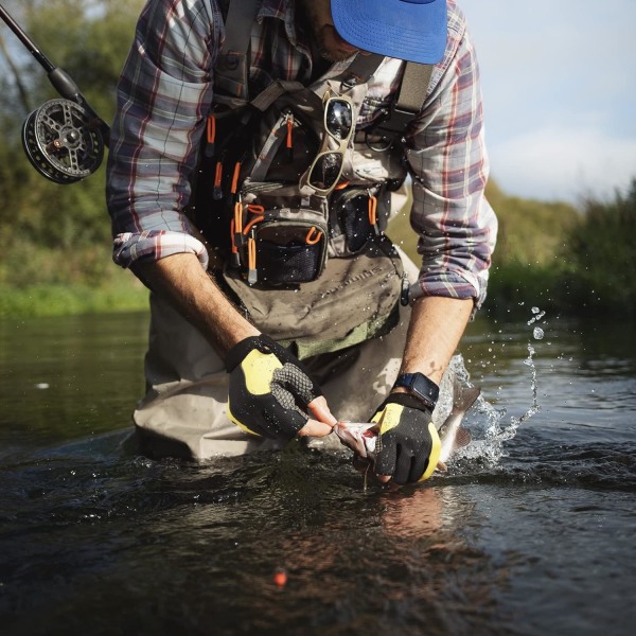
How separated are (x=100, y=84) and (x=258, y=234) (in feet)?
84.5

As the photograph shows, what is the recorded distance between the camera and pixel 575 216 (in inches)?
440

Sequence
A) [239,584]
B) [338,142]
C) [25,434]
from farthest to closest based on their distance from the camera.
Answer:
[25,434] → [338,142] → [239,584]

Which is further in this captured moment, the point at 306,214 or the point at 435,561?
the point at 306,214

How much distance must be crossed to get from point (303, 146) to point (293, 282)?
50 cm

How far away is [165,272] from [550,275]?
8.84m

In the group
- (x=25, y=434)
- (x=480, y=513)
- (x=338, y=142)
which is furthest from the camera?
(x=25, y=434)

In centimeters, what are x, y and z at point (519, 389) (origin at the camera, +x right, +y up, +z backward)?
(106, -38, -482)

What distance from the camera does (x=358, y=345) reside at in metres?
3.39

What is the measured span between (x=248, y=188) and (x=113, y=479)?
3.37 feet

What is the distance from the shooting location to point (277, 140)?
2.95 m

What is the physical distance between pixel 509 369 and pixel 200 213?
3.04 meters

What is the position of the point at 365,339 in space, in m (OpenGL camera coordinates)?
(0.17, -0.08, -3.29)

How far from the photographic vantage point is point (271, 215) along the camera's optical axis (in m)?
3.07

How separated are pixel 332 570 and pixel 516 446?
154cm

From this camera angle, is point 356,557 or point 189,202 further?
point 189,202

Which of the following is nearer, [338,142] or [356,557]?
[356,557]

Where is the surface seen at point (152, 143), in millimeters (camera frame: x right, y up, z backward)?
(-510, 536, -2814)

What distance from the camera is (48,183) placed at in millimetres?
27453

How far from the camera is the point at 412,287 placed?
313cm

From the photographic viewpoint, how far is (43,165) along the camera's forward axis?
3.26 meters

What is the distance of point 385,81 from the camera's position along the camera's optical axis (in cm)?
294

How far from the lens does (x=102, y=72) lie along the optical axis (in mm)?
27172
